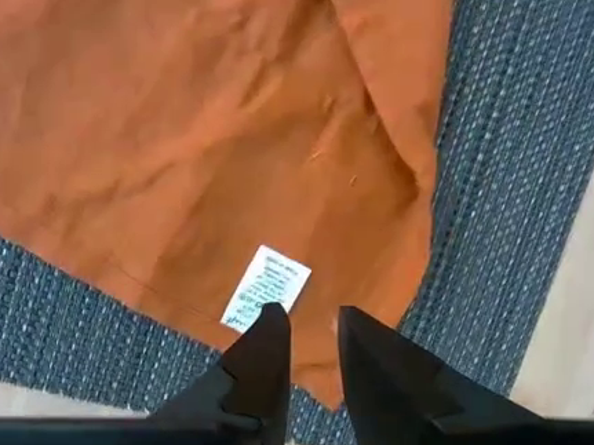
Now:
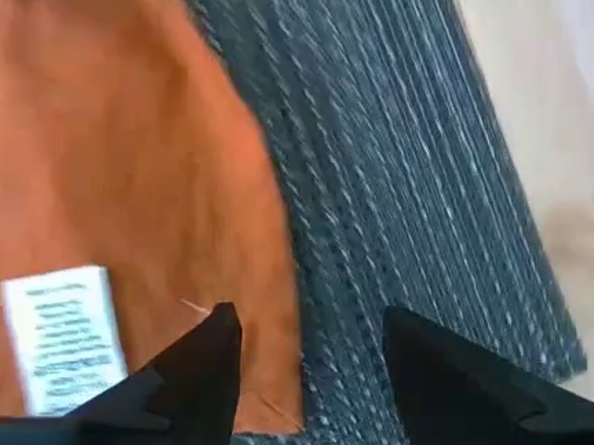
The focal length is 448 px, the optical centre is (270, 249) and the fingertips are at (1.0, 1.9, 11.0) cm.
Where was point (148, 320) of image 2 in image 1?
[308, 309]
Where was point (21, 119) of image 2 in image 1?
[326, 172]
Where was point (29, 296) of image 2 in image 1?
[267, 259]
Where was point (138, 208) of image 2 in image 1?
[346, 258]
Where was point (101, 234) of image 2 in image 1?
[321, 258]
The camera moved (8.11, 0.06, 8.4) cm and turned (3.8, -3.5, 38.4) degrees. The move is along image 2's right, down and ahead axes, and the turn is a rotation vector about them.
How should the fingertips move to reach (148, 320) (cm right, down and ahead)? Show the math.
Same point in image 1: (308, 309)
Lens distortion: small
Corrected for the turn = (308, 309) rotated by (-3.8, 3.5, -38.4) degrees = (374, 292)
Disparity in x = 374 - 148 = 226 px
Pixels from centre = 374 - 270 = 104 px
Depth = (focal length * move right - pixels from centre * move ahead) / disparity = (448 * 8.11 - 104 * 8.4) / 226 = (3633.28 - 873.6) / 226 = 2759.68 / 226 = 12.2 cm
Right of the camera = (x - centre x) * depth / focal length = (148 - 270) * 12.2 / 448 = -3.3 cm
Down from the camera = (y - centre y) * depth / focal length = (320 - 249) * 12.2 / 448 = 1.9 cm
Offset = (right, down, depth) - fingertips = (-3.3, 1.9, 12.2) - (1.0, 1.9, 11.0) = (-4.3, 0.0, 1.2) cm
Is that point where the fingertips would close? maybe
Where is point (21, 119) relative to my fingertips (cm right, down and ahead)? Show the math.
Same point in image 1: (326, 172)
Lens distortion: small
Corrected for the turn = (326, 172) rotated by (-3.8, 3.5, -38.4) degrees = (301, 173)
Disparity in x = 301 - 21 = 280 px
Pixels from centre = 301 - 270 = 31 px
Depth = (focal length * move right - pixels from centre * move ahead) / disparity = (448 * 8.11 - 31 * 8.4) / 280 = (3633.28 - 260.4) / 280 = 3372.88 / 280 = 12.0 cm
Right of the camera = (x - centre x) * depth / focal length = (21 - 270) * 12.0 / 448 = -6.7 cm
Down from the camera = (y - centre y) * depth / focal length = (119 - 249) * 12.0 / 448 = -3.5 cm
Offset = (right, down, depth) - fingertips = (-6.7, -3.5, 12.0) - (1.0, 1.9, 11.0) = (-7.7, -5.4, 1.0) cm
Is that point where the fingertips would close? no
